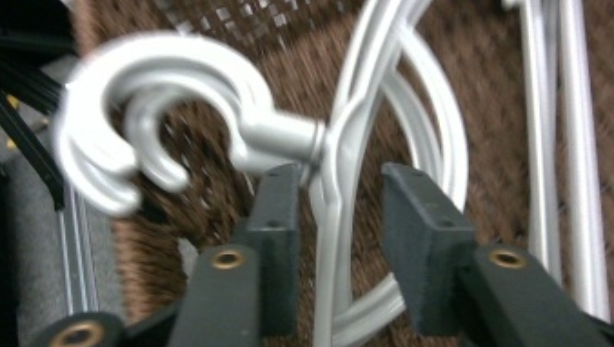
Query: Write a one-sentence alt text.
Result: A dark two-fingered gripper reaches toward white plastic hangers in a brown woven basket.
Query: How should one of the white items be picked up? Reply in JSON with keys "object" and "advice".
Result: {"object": "white hanger", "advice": "Grip one bar gently and lift slowly so it doesn't snag on the others."}
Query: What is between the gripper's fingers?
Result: Part of a white plastic hanger
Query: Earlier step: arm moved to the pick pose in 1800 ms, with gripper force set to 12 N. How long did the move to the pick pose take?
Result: The move to the pick pose took 1800 ms.
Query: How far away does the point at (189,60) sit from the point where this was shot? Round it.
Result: about 0.14 m
